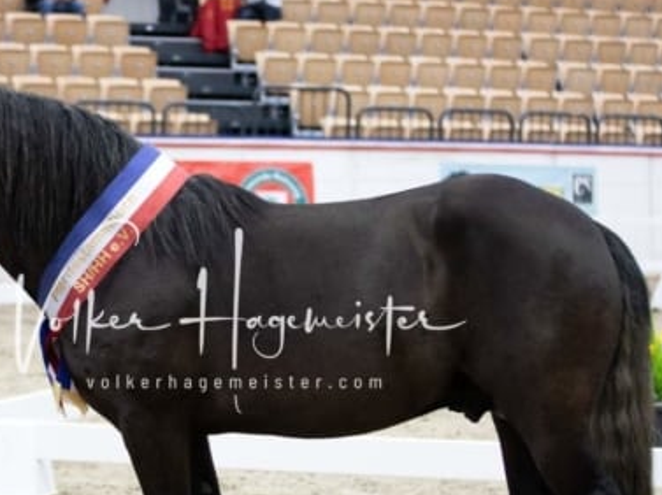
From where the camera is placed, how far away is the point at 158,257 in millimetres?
5090

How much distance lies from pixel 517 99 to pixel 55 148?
17.0m

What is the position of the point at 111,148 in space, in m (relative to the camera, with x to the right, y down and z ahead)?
(-0.71, -0.32, 5.23)

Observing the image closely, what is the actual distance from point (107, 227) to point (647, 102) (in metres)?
18.3

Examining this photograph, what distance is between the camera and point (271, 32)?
21471mm

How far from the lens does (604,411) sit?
495 cm

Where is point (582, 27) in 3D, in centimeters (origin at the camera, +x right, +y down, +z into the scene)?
(372, -327, 2455)

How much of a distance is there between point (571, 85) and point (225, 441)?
1635cm

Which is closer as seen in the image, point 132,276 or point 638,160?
point 132,276

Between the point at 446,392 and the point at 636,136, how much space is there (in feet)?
53.6

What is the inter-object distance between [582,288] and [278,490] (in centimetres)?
374

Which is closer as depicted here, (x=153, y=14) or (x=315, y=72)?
(x=315, y=72)

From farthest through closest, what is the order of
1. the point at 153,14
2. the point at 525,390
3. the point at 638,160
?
1. the point at 153,14
2. the point at 638,160
3. the point at 525,390

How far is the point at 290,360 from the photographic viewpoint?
5.03m

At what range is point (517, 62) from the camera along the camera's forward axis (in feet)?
75.3

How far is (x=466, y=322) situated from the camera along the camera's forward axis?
4.99 meters

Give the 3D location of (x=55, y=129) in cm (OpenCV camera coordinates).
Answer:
(-89, -38, 521)

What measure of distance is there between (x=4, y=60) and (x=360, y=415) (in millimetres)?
14756

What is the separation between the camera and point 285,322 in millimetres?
5042

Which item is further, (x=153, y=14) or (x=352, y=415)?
(x=153, y=14)

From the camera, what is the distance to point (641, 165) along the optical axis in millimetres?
19384

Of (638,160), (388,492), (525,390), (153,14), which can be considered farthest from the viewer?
(153,14)

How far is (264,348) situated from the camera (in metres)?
5.03
